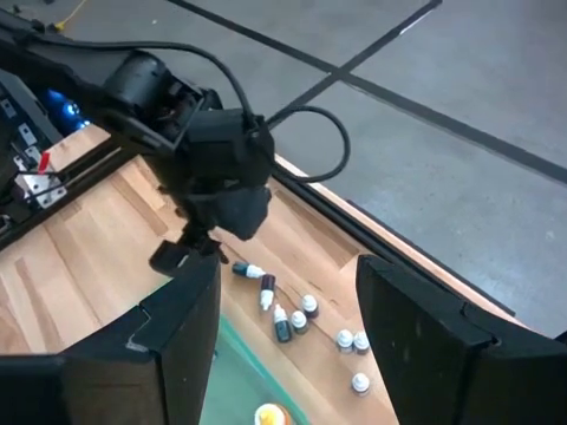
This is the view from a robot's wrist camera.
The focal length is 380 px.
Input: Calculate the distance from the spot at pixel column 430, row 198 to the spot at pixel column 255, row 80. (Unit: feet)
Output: 4.1
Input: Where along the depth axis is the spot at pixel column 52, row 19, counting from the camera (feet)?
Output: 10.5
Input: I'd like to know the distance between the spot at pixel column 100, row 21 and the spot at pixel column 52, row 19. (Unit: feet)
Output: 1.7
